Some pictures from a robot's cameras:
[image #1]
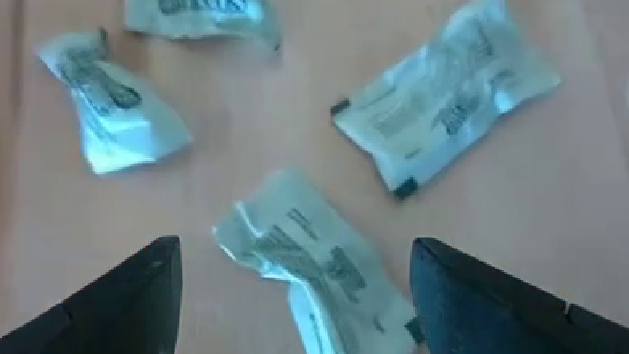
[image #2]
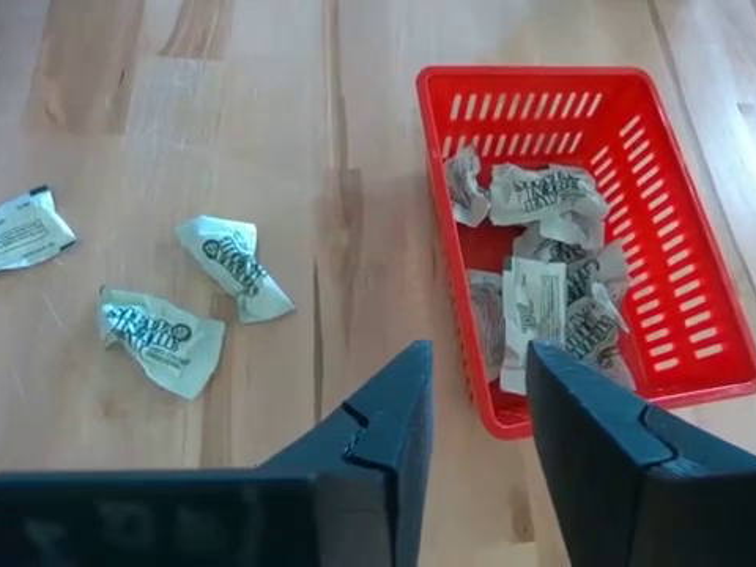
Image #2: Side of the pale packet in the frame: left.
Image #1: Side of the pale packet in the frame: right.
